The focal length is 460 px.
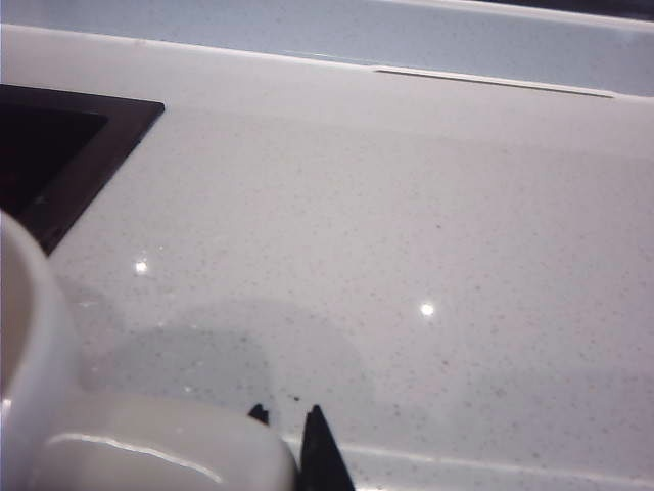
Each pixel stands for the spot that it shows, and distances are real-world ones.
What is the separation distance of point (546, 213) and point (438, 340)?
0.374 ft

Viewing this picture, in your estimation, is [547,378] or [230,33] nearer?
[547,378]

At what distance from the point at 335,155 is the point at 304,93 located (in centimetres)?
8.4

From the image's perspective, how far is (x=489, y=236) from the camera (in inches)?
9.13

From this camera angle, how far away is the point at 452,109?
1.102ft

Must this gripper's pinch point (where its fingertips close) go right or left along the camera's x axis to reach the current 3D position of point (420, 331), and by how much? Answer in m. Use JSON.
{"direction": "right", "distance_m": 0.043}

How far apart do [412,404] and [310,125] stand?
19.9 cm

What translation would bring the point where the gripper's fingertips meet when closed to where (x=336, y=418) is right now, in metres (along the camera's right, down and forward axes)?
(0.010, 0.020, 0.058)

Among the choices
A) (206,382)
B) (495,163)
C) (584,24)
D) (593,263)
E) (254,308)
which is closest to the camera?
(206,382)

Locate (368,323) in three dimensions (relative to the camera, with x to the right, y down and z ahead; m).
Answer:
(0.014, 0.032, 0.184)

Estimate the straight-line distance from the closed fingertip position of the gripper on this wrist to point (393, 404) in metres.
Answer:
0.072

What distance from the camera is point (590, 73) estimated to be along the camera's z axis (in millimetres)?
369

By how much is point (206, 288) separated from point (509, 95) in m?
0.288

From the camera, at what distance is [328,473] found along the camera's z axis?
0.258ft

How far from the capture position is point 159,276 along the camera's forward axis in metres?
0.194

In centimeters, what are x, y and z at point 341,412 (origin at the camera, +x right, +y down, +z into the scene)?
(0.3, 5.6, 15.5)

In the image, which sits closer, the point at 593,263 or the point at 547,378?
the point at 547,378

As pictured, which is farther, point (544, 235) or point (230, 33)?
point (230, 33)

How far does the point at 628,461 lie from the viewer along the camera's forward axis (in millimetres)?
151

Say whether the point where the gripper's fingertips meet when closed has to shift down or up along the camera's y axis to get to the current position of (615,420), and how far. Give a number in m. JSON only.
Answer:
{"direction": "down", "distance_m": 0.024}

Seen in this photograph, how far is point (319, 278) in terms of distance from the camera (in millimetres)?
201

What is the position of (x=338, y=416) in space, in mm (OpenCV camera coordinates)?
(2, 57, 154)

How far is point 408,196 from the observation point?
25.1 centimetres

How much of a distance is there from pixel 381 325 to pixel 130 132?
192 mm

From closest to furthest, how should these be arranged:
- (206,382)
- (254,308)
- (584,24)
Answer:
(206,382)
(254,308)
(584,24)

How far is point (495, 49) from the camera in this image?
362 mm

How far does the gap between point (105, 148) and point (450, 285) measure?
0.199 meters
